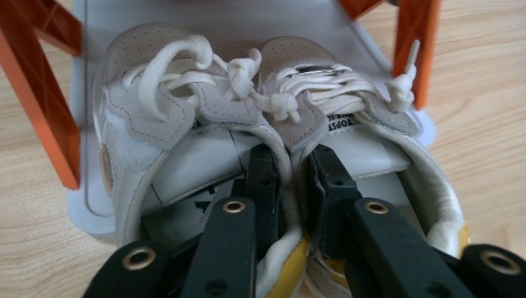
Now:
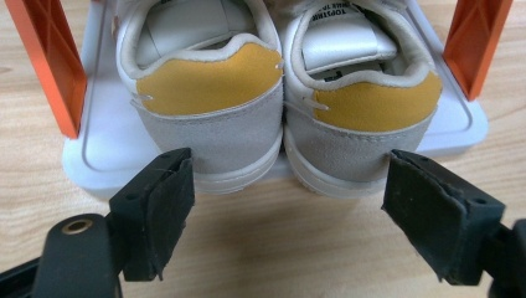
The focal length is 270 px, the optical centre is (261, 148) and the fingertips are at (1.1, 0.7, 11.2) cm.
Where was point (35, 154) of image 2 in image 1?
[37, 208]
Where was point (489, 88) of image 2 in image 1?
[432, 96]
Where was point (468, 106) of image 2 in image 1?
[417, 115]
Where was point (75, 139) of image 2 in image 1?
[76, 189]
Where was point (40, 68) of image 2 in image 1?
[41, 130]
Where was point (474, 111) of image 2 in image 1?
[423, 118]
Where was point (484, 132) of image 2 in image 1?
[433, 135]
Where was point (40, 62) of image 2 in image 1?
[41, 125]
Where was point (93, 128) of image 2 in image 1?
[92, 177]
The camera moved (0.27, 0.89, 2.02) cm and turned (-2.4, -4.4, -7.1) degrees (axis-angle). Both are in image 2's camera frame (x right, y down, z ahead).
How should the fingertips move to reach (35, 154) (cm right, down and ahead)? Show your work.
Same point in image 1: (37, 208)
Lens distortion: small
With the camera's turn undone = (37, 208) rotated by (2.4, 4.4, 7.1) degrees = (67, 168)
Parallax in x = 67 - 35 = 32 px
Pixels from centre = 67 - 261 = -194 px
Depth = (focal length * move right - pixels from centre * move ahead) / parallax = (270 * 0.27 - (-194) * 2.02) / 32 = (72.9 - (-391.88)) / 32 = 464.78 / 32 = 14.5 cm
Right of the camera ~ -12.3 cm
Down from the camera ~ 0.3 cm
From the fingertips = (right, down, depth) - fingertips = (-12.3, 0.3, 14.5) - (1.1, 0.7, 11.2) = (-13.4, -0.4, 3.3) cm
Is that point where the fingertips would close? no
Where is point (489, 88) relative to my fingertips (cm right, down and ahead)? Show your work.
Same point in image 1: (432, 96)
Lens distortion: small
With the camera's turn undone = (432, 96) rotated by (2.4, 4.4, 7.1) degrees = (470, 105)
Parallax in x = 470 - 489 = -19 px
Pixels from centre = 470 - 261 = 209 px
Depth = (focal length * move right - pixels from centre * move ahead) / parallax = (270 * 0.27 - 209 * 2.02) / (-19) = (72.9 - 422.18) / (-19) = -349.28 / (-19) = 18.4 cm
Right of the camera ~ 15.7 cm
Down from the camera ~ -4.1 cm
From the fingertips = (right, down, depth) - fingertips = (15.7, -4.1, 18.4) - (1.1, 0.7, 11.2) = (14.6, -4.8, 7.2) cm
Is that point where the fingertips would close? no
